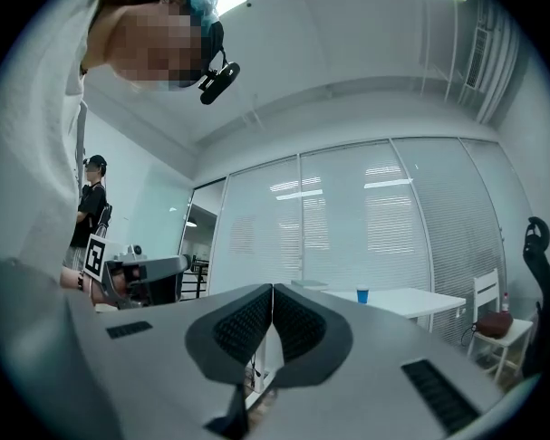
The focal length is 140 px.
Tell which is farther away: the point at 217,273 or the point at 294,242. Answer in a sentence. Checking the point at 217,273 against the point at 294,242, the farther from the camera turns out to be the point at 217,273.
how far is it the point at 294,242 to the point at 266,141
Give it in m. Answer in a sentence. The actual distance between the point at 294,242 and the point at 266,141 is close to 1.60 meters.
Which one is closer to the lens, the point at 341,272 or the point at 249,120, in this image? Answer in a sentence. Comparing how far the point at 341,272 and the point at 249,120 are from the camera, the nearer is the point at 341,272.
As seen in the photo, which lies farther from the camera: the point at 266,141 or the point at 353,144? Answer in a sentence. Of the point at 266,141 and the point at 353,144, the more remote from the camera is the point at 266,141.
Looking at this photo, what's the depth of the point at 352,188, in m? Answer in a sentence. The depth of the point at 352,188 is 1.19 meters.
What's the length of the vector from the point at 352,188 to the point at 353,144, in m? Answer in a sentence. The Euclidean distance from the point at 352,188 to the point at 353,144 measures 0.60 meters.
